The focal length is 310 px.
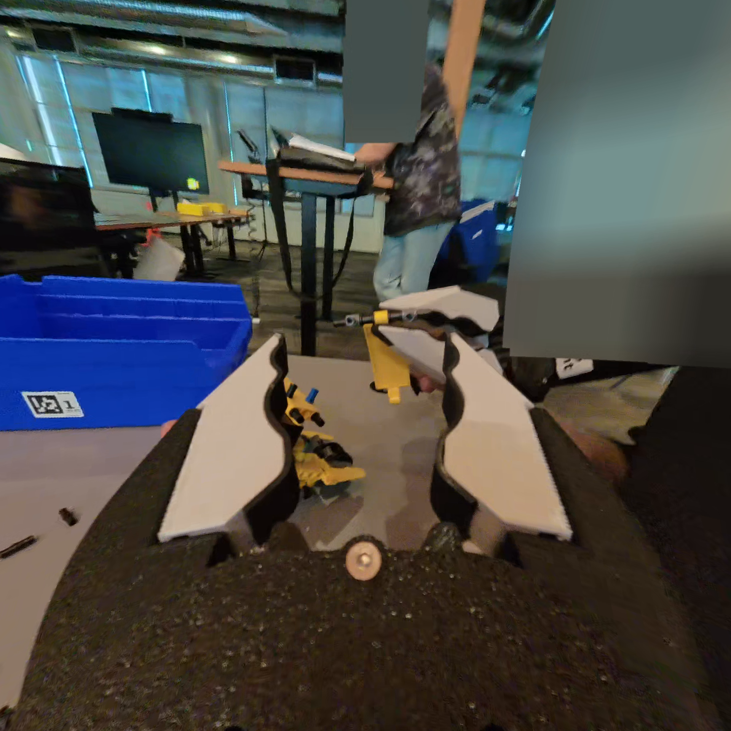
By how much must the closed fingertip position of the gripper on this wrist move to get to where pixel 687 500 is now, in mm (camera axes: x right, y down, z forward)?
(208, 102, 45)

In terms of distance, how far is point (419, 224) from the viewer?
1619mm

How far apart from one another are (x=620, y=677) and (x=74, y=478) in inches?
13.88

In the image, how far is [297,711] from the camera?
3.8 cm

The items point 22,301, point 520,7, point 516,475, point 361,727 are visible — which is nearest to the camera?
point 361,727

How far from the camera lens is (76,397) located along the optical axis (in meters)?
0.28

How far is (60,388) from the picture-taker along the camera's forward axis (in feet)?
0.91

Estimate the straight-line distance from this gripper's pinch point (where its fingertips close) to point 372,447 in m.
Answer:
0.20

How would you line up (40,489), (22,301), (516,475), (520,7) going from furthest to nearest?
(520,7) > (22,301) > (40,489) > (516,475)

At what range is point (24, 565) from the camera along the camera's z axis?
0.640 feet

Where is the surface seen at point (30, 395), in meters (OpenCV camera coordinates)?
(-0.302, 0.027, 0.276)

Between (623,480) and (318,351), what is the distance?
2.02 meters

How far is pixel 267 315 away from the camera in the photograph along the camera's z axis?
2.76 m

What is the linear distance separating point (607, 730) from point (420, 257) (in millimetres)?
1815

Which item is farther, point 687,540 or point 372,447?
point 372,447

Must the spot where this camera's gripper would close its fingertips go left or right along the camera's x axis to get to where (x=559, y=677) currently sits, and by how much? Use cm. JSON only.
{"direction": "right", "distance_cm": 2.6}

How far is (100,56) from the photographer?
189.13 inches

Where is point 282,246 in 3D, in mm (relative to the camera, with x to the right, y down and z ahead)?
(-382, -548, 1408)

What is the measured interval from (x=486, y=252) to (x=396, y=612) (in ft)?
7.85

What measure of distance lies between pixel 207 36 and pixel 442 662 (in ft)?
20.23

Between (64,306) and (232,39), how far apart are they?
5.60 m

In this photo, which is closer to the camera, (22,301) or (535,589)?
(535,589)

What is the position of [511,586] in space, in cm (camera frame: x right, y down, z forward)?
(2.3, 3.5, 4.9)

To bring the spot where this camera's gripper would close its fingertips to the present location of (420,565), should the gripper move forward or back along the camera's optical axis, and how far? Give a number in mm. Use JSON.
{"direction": "back", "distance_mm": 101}

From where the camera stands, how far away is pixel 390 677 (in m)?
0.04

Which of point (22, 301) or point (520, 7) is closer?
point (22, 301)

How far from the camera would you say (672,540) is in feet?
0.64
